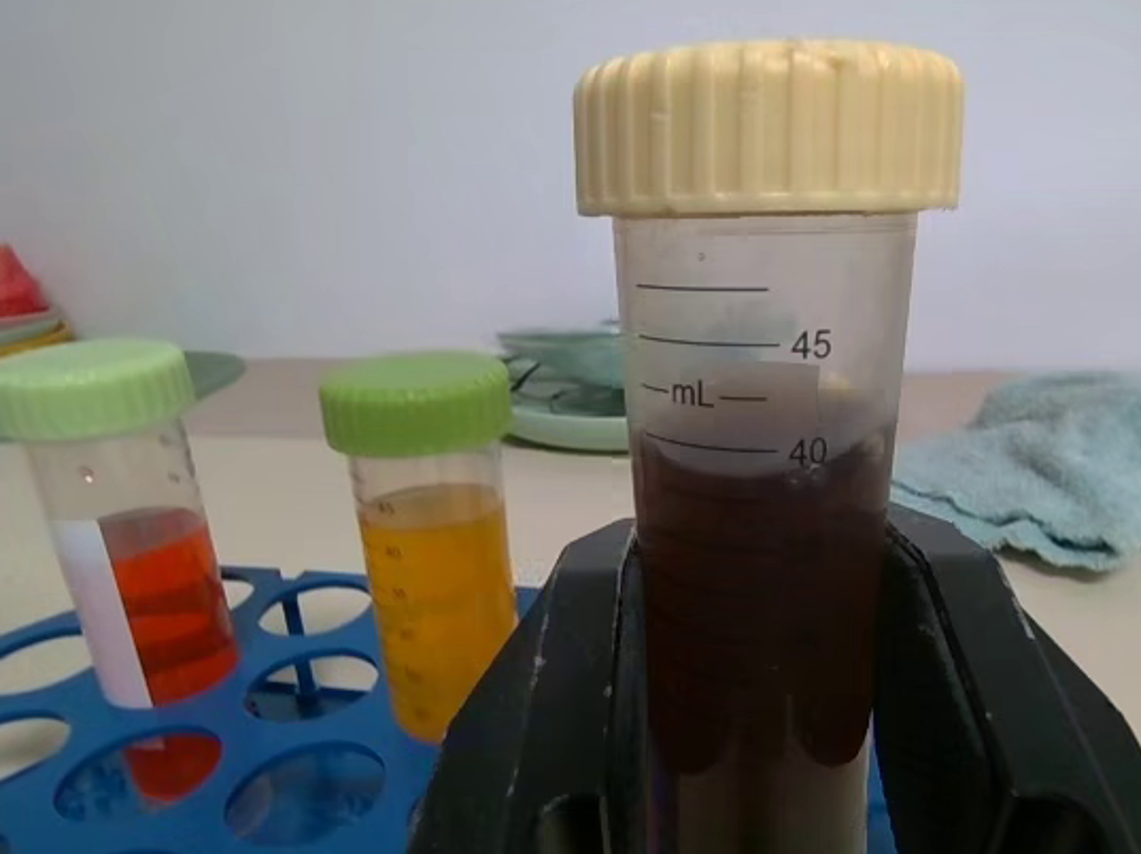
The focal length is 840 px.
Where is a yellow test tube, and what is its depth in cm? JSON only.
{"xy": [417, 421], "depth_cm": 14.7}
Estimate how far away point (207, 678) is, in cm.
18.8
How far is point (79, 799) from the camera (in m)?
0.161
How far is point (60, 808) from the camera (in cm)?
15.6
